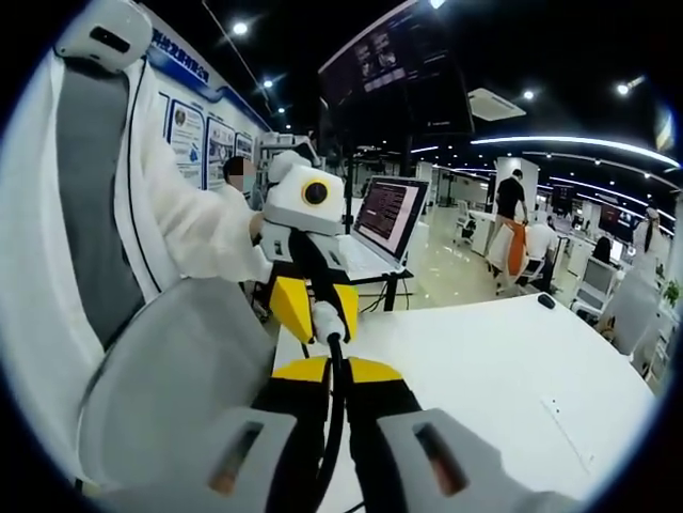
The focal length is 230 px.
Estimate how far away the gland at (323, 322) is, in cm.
15.3
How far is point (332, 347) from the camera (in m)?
0.126
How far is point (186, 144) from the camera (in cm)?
159.9
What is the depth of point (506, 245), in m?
2.036
